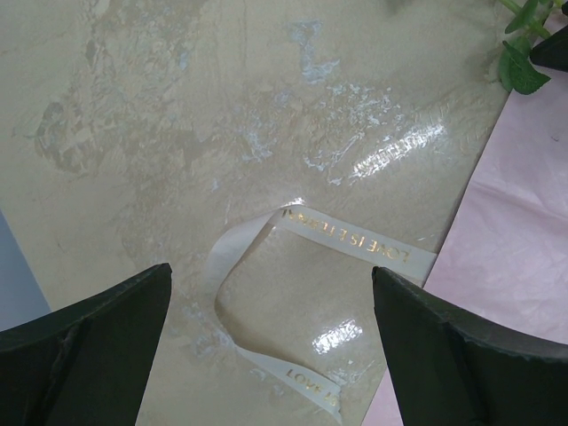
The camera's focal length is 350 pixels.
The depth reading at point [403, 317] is 109 mm.
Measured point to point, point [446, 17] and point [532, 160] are 133 mm apart.
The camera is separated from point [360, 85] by 289 mm.
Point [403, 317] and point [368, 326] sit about 197 mm from each other.
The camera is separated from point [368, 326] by 293 mm.
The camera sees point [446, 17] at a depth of 276 mm.
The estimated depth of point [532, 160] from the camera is 267 mm.
